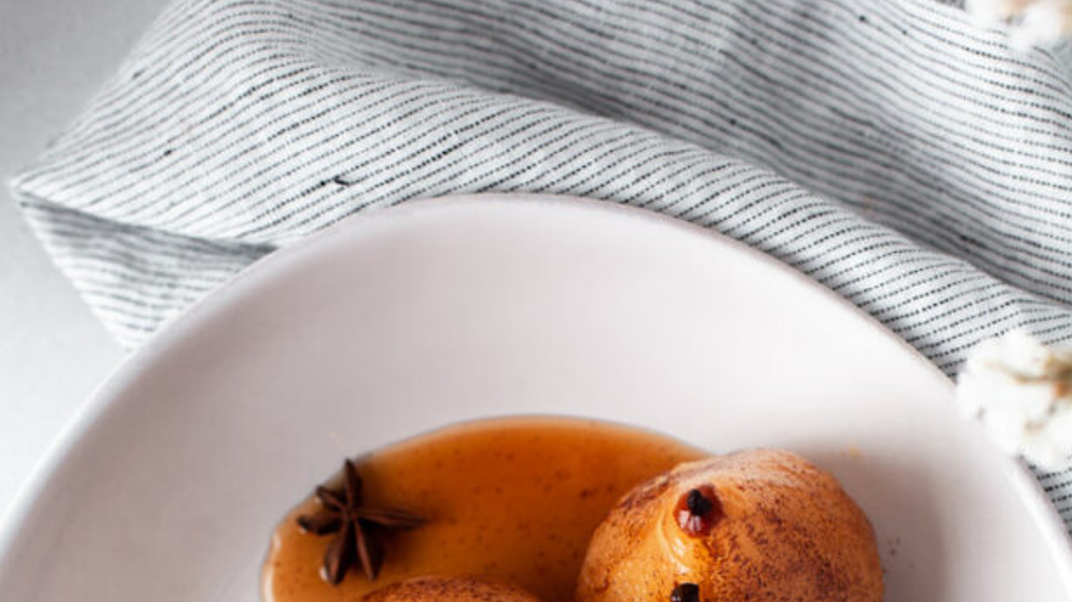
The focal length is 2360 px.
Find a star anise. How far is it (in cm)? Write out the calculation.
Position in the image: (353, 527)
Edges: (343, 468), (372, 578)
Span in pixels = √((372 − 343)² + (578 − 468)²) = 114 px
Real span ≈ 2.4 cm
Distance = focal length × real span ÷ span in pixels = 2360 × 2.4 ÷ 114 = 49.7 cm
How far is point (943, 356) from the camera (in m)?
0.471
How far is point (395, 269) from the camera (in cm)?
47.8
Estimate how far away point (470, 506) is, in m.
0.501
